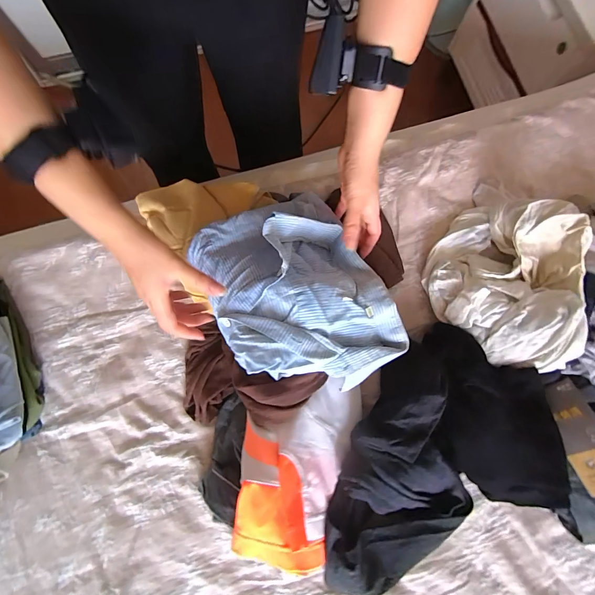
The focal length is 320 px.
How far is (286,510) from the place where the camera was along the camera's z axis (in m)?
0.346

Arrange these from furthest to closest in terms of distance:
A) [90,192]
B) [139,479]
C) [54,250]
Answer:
[54,250], [139,479], [90,192]

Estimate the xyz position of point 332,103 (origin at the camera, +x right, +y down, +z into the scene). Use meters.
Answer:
(0.078, -0.433, 0.718)

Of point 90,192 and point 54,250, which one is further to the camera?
point 54,250

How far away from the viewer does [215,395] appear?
419 millimetres

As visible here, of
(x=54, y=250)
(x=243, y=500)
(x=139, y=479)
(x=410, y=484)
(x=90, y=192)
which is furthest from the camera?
(x=54, y=250)

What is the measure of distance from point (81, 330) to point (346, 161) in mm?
430

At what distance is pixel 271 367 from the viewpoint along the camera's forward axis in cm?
32.9

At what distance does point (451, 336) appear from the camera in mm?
438

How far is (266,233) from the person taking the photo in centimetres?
36.1

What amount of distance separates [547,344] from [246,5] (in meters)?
0.580

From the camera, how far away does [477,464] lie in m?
0.380

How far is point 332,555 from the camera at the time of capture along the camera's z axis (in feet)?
1.155

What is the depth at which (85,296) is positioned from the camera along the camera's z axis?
1.552ft

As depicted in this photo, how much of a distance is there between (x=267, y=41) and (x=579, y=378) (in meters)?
0.629

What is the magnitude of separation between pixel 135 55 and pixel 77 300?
0.356 metres

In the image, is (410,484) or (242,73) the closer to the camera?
(410,484)

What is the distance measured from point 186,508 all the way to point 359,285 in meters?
0.366

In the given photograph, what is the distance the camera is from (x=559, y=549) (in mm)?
423

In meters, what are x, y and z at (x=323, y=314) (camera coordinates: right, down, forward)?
(0.029, 0.018, 0.356)

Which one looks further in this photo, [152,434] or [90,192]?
[152,434]

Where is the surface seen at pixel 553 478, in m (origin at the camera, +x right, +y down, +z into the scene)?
(0.295, 0.208, 0.369)

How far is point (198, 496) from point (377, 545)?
9.21 inches
